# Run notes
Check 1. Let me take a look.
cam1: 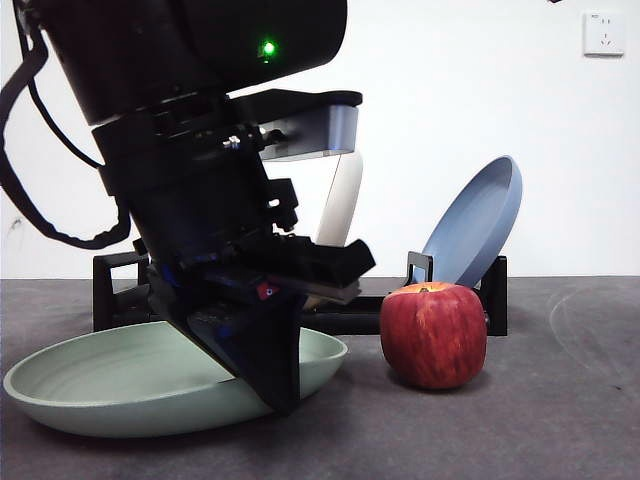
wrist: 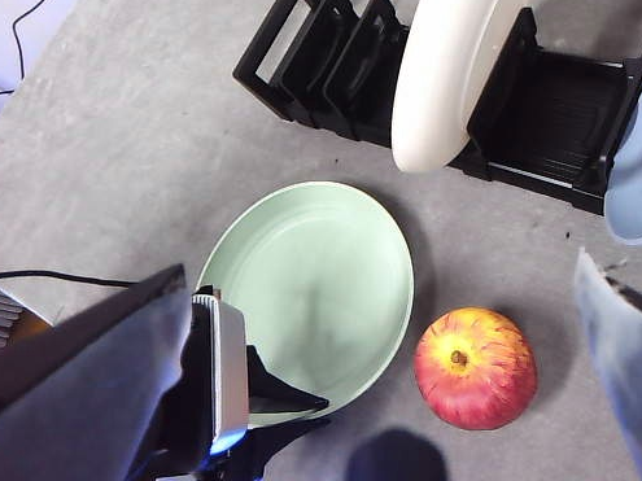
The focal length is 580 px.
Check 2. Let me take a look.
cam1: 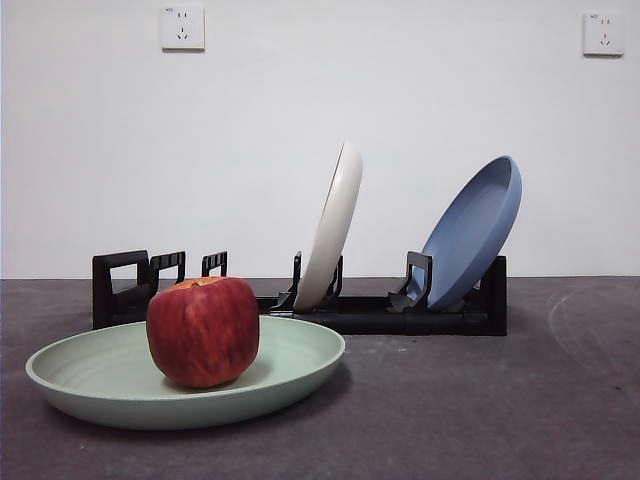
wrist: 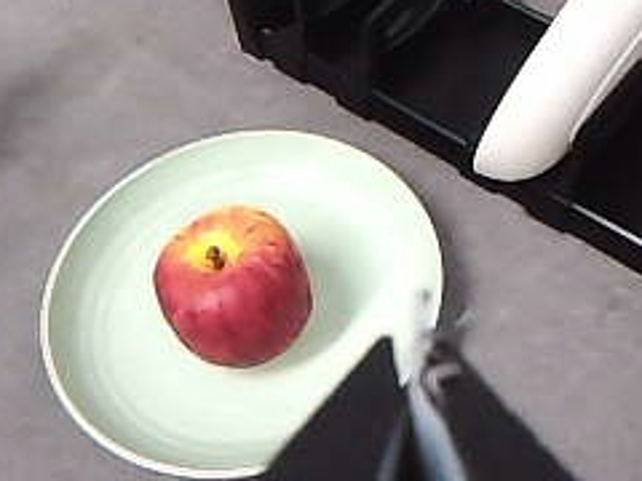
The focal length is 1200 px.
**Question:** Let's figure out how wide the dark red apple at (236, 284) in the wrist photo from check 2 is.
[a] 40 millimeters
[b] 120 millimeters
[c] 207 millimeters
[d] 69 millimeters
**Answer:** d

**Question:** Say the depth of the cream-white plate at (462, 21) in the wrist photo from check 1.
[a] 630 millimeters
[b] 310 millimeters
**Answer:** b

